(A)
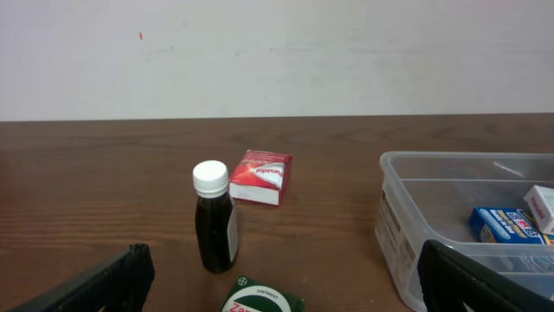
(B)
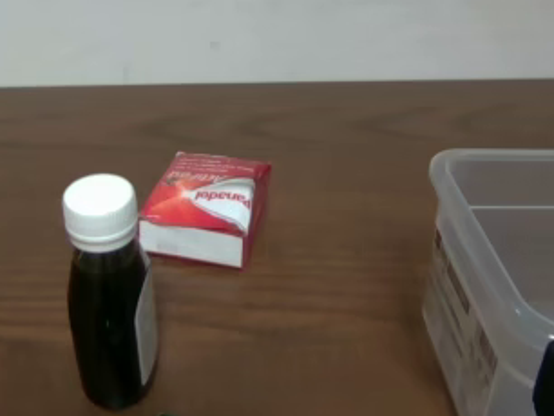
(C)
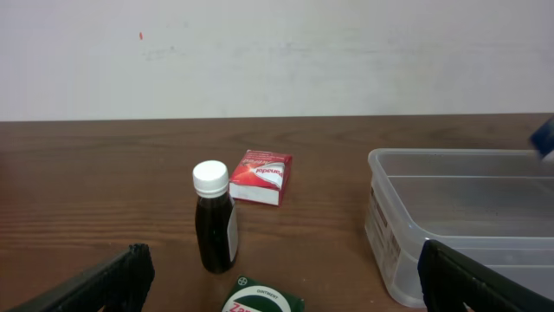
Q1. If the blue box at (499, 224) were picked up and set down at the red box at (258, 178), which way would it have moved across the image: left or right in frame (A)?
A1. left

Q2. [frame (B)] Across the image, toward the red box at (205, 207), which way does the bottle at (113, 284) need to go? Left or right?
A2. right

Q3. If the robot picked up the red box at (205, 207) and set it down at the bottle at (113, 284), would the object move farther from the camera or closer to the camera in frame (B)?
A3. closer

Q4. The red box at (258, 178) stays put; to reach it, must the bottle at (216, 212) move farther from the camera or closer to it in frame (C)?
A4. farther

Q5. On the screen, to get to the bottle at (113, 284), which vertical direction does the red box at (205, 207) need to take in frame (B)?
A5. down

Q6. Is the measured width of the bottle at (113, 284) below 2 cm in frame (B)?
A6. no

